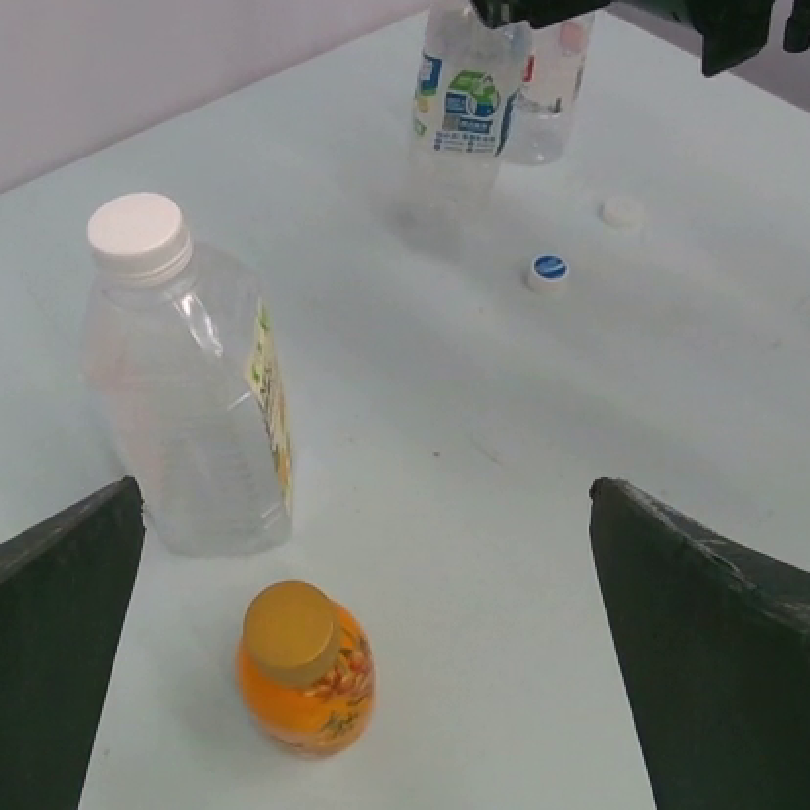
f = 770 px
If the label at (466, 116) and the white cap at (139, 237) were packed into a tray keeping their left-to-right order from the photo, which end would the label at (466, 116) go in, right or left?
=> right
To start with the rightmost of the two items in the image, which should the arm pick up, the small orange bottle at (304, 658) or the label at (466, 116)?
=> the label
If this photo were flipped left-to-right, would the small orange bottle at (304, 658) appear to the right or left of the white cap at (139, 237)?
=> left
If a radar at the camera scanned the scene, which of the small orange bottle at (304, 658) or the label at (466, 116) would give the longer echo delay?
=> the label
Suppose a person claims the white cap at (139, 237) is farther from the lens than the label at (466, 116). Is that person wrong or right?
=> wrong
